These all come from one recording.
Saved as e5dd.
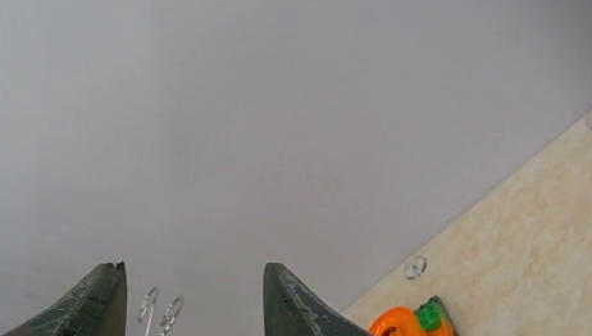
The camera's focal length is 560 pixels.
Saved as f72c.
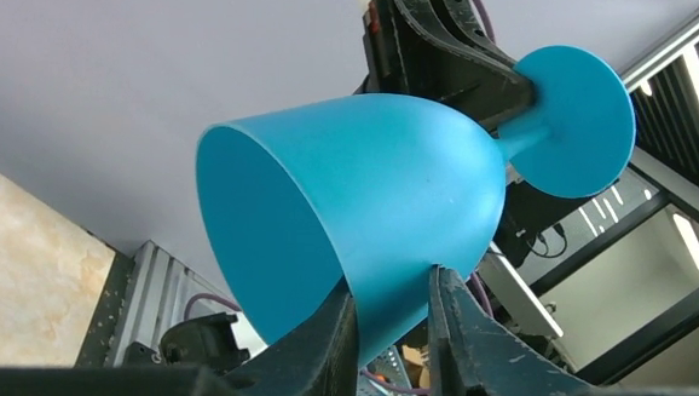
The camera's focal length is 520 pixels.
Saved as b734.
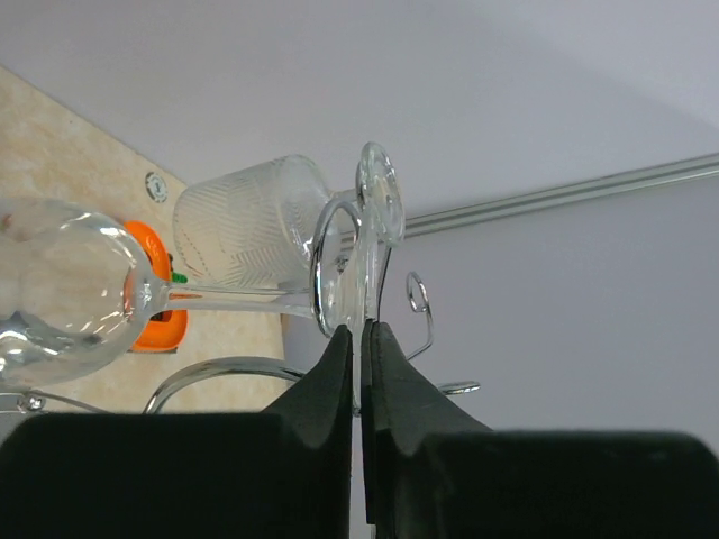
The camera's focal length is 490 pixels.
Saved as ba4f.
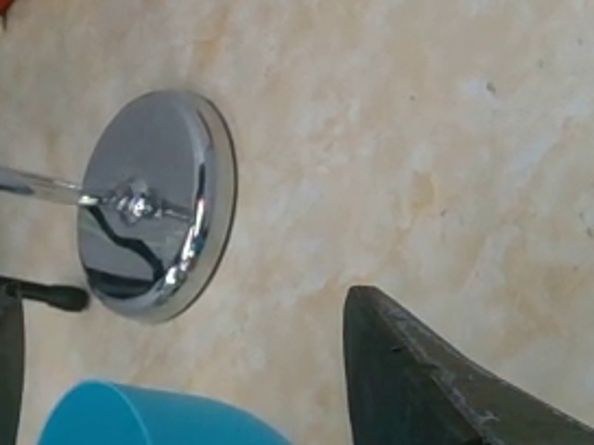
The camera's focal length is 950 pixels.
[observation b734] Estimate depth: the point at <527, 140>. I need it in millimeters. roughly 730mm
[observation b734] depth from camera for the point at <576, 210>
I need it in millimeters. roughly 926mm
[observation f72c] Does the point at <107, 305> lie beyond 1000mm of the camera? no
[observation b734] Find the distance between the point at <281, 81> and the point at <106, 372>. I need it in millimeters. roughly 354mm
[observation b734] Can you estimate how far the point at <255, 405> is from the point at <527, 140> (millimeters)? roughly 596mm
